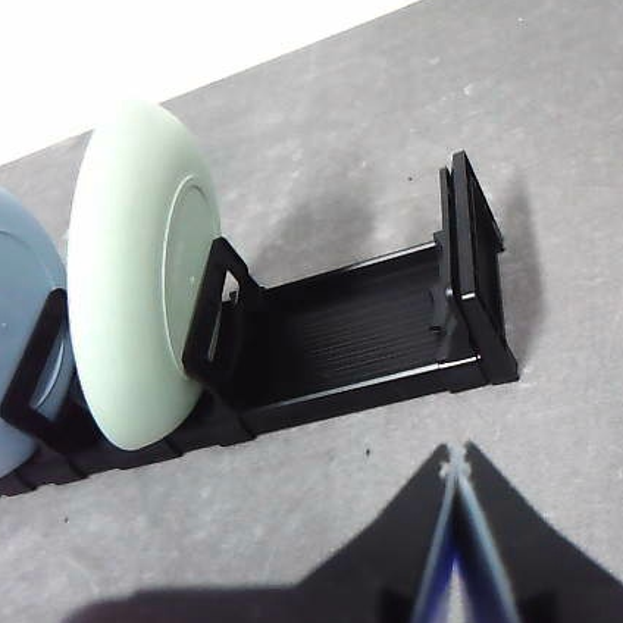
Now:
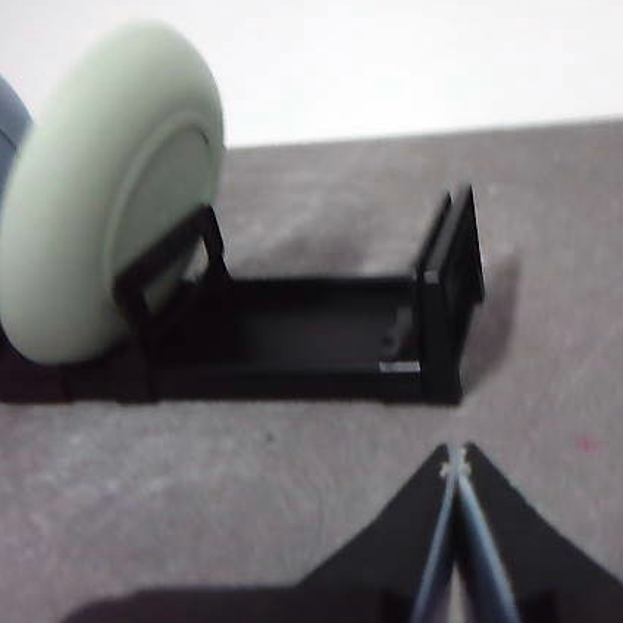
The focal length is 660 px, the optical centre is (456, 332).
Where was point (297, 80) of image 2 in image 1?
[218, 1]
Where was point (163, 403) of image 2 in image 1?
[261, 436]
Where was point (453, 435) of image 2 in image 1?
[524, 414]
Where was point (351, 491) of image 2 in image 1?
hidden
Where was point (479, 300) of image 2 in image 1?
[501, 250]
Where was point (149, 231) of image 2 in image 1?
[189, 304]
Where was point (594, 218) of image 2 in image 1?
[582, 104]
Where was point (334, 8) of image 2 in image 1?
out of view
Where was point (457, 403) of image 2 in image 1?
[517, 378]
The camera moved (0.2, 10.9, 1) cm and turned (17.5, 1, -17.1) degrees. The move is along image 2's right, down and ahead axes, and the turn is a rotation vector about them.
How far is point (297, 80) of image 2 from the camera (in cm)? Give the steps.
Match in image 1: (218, 1)
Lens distortion: small
Without the rotation = (218, 1) rotated by (-17.5, -1, 17.1) degrees = (300, 173)
Disparity in y = 173 - 80 = 93 px
Pixels from centre = 173 - 332 = -159 px
Depth = (focal length * move down - pixels from centre * move ahead) / disparity = (660 * 10.9 - (-159) * 1) / 93 = (7194 - (-159)) / 93 = 7353 / 93 = 79.1 cm
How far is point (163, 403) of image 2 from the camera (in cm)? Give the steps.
Match in image 1: (261, 436)
Lens distortion: small
Without the rotation = (261, 436) rotated by (-17.5, -1, 17.1) degrees = (175, 585)
Disparity in y = 585 - 403 = 182 px
Pixels from centre = 585 - 332 = 253 px
Depth = (focal length * move down - pixels from centre * move ahead) / disparity = (660 * 10.9 - 253 * 1) / 182 = (7194 - 253) / 182 = 6941 / 182 = 38.1 cm
